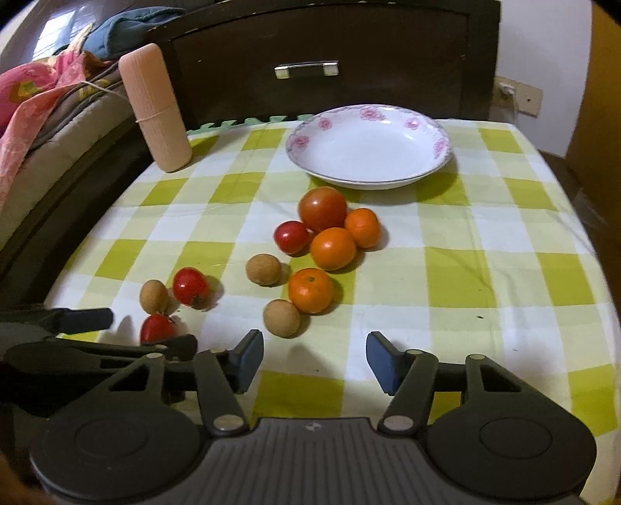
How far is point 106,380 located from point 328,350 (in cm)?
14.9

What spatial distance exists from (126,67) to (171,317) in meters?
0.308

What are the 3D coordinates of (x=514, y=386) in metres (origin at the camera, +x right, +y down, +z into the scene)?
(0.059, 0.034, 0.064)

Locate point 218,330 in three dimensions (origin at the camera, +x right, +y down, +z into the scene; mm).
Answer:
(-73, 46, 211)

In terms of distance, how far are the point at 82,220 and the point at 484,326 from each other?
48.9 cm

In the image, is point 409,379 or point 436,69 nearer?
point 409,379

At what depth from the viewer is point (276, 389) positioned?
7.03 inches

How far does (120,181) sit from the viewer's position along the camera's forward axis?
38.3cm

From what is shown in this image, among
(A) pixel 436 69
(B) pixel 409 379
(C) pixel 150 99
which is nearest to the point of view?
(B) pixel 409 379

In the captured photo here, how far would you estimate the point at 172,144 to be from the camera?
33.7 cm

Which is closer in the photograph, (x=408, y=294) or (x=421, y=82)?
(x=408, y=294)

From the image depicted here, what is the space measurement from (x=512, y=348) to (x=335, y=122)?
1.083 ft

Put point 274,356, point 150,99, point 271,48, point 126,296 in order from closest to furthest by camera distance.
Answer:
1. point 274,356
2. point 126,296
3. point 150,99
4. point 271,48

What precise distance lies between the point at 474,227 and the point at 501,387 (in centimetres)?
20.6

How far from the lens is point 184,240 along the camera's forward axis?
0.277 m

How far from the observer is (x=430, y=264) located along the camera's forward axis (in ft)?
0.727

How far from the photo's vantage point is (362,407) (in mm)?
165

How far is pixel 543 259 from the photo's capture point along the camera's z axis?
7.95 inches

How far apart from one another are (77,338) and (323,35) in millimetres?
481

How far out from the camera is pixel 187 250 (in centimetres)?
26.8

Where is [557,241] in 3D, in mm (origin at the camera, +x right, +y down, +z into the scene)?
(242, -29, 209)

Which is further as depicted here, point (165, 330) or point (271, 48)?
point (271, 48)

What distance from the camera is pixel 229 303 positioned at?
0.224m
